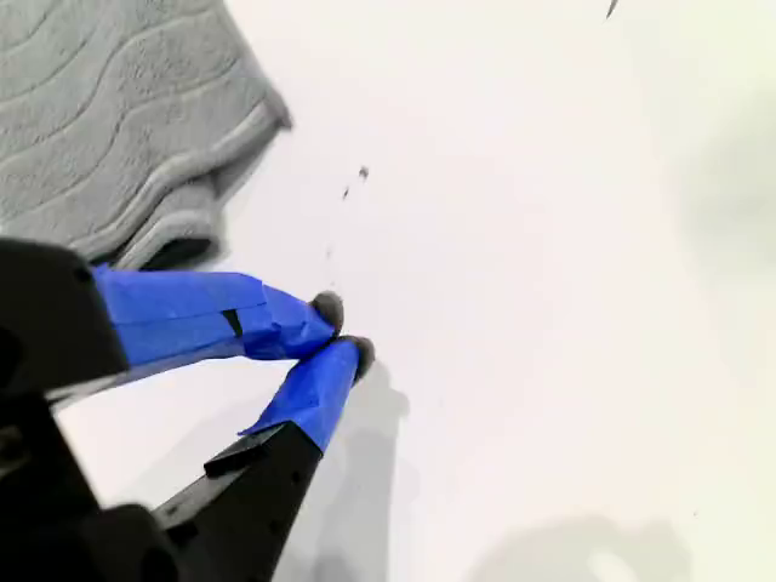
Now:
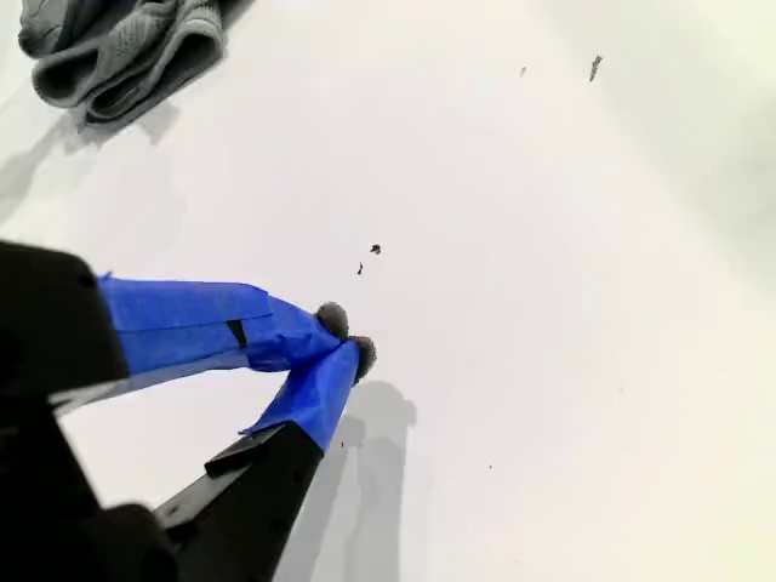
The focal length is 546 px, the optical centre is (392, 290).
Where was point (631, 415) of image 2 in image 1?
[574, 382]
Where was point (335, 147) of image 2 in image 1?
[342, 77]
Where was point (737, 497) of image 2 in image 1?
[643, 459]
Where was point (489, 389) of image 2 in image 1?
[460, 342]
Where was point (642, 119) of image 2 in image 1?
[640, 115]
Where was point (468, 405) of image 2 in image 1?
[440, 353]
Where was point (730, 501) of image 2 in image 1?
[637, 461]
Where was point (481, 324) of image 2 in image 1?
[462, 284]
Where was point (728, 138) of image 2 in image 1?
[710, 151]
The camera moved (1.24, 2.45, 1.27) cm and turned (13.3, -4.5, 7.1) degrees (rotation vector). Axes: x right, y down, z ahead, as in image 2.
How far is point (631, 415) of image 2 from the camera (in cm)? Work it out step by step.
Match in image 1: (574, 382)
Lens distortion: small
Without the rotation = (574, 382) rotated by (-13.3, 4.5, -7.1) degrees = (657, 496)
Disparity in y = 496 - 415 = 81 px
Pixels from centre = 496 - 290 = 206 px
Depth = (focal length * move down - pixels from centre * move ahead) / disparity = (546 * 2.45 - 206 * 1.27) / 81 = (1337.7 - 261.62) / 81 = 1076.08 / 81 = 13.3 cm
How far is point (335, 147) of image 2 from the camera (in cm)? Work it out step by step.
Match in image 1: (342, 77)
Lens distortion: small
Without the rotation = (342, 77) rotated by (-13.3, 4.5, -7.1) degrees = (370, 218)
Disparity in y = 218 - 147 = 71 px
Pixels from centre = 218 - 290 = -72 px
Depth = (focal length * move down - pixels from centre * move ahead) / disparity = (546 * 2.45 - (-72) * 1.27) / 71 = (1337.7 - (-91.44)) / 71 = 1429.14 / 71 = 20.1 cm
